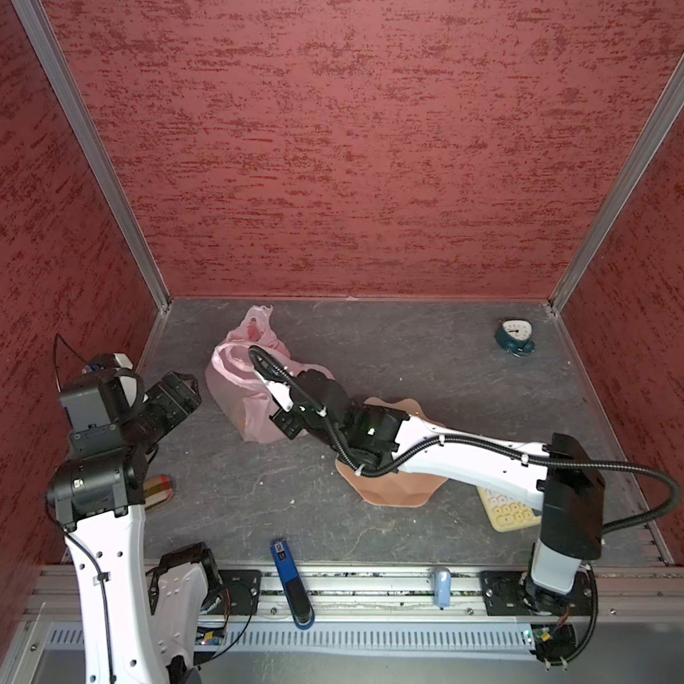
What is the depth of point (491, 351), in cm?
112.3
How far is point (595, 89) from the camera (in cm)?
82.8
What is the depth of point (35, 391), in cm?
75.5
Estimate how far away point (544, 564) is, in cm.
59.9
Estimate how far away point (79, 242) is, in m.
0.883
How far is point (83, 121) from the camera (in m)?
0.851
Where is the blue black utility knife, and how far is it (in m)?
(300, 610), 0.700 m
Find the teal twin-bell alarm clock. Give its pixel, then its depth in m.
(514, 336), 1.108 m
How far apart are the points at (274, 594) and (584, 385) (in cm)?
92.0
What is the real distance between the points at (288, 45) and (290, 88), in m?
0.072
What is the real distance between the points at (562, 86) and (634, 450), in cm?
80.7
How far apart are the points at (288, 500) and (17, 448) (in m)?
0.498
